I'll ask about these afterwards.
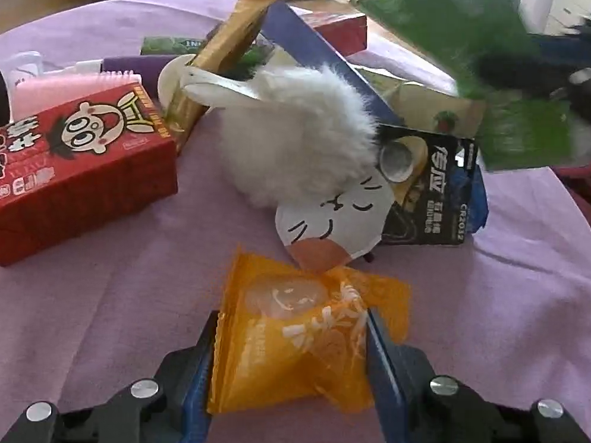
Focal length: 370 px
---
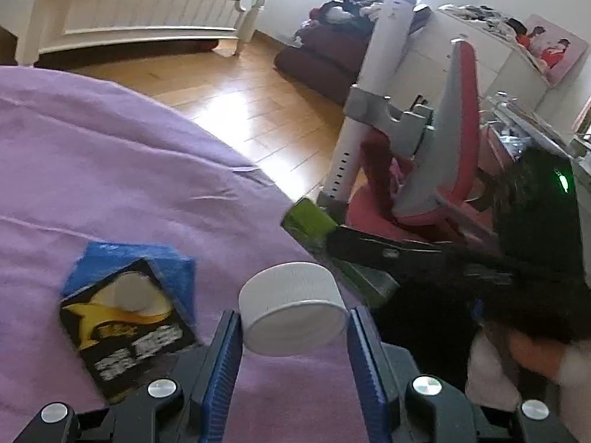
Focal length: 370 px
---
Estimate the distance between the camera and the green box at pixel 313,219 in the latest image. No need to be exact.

Somewhere near 178 mm.

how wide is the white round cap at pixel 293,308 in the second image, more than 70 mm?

No.

